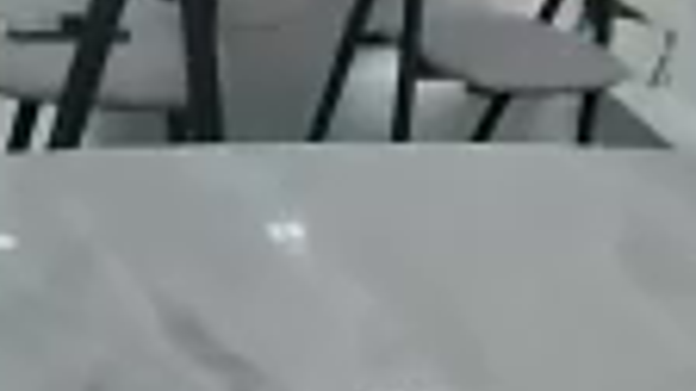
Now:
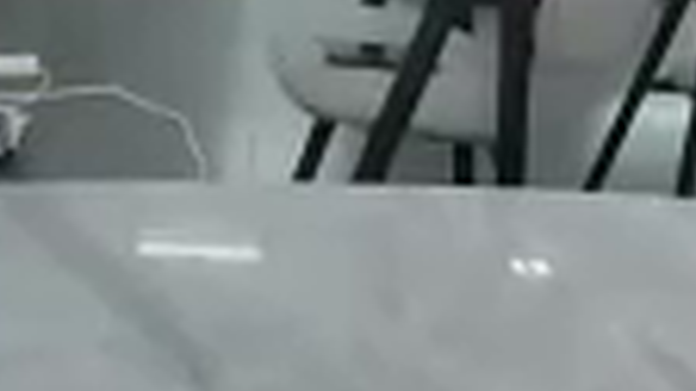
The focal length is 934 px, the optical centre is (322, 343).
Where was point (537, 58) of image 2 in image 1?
[221, 18]
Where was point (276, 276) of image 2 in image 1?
out of view
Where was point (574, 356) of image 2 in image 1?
[69, 329]
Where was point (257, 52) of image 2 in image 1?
out of view
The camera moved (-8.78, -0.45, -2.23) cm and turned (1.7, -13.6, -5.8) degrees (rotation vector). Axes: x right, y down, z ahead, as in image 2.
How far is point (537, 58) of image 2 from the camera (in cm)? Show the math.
In image 1: (221, 18)
Lens distortion: too large to triangulate
Estimated depth ≈ 109.8 cm
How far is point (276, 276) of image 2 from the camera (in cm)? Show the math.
In image 1: out of view, so can't triangulate
Estimated depth ≈ 30.1 cm
